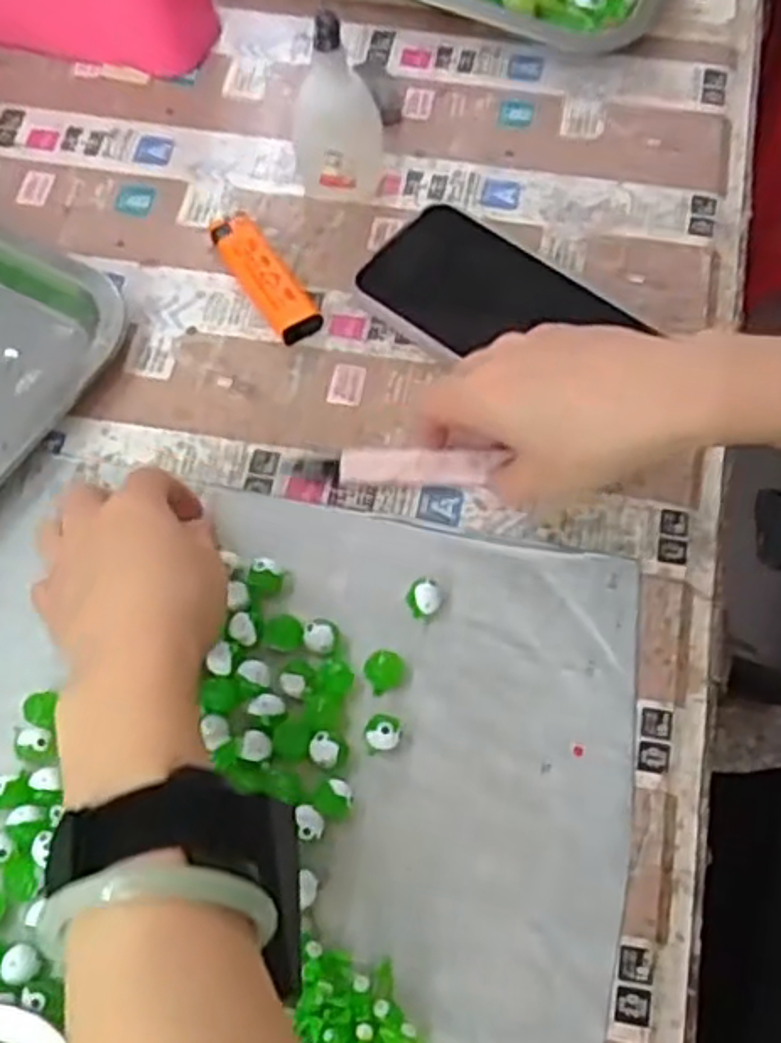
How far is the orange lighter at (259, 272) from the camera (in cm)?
48.8
